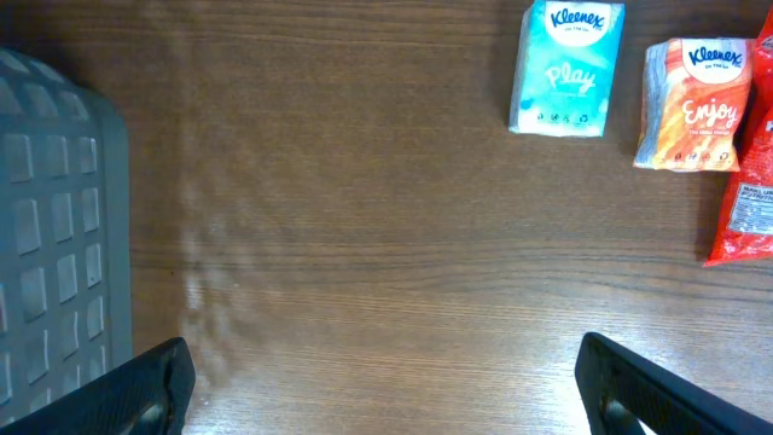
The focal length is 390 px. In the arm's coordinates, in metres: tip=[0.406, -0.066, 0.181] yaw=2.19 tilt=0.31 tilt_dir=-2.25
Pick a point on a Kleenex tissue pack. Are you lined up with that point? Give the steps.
Kleenex tissue pack: pixel (570, 30)
Spot straight below the gripper: (409, 223)
Gap right in the image ≈ 0.092 m
Gap up in the image ≈ 0.121 m
Image right, in the arm's axes = (cos(yaw), sin(yaw)) = (cos(2.19), sin(2.19)) = (-0.580, 0.814)
Image up, in the arm's axes = (-sin(yaw), cos(yaw)) = (-0.814, -0.580)
Move = gap right × image right + gap up × image up = 0.092 × (-0.580, 0.814) + 0.121 × (-0.814, -0.580) = (-0.152, 0.005) m
Goal = tip + move = (0.406, -0.066) + (-0.152, 0.005) = (0.254, -0.061) m
Distance to move = √((-0.152)² + 0.005²) = 0.152 m
Lined up (within 0.02 m)? 0.152 ≥ 0.02, so no
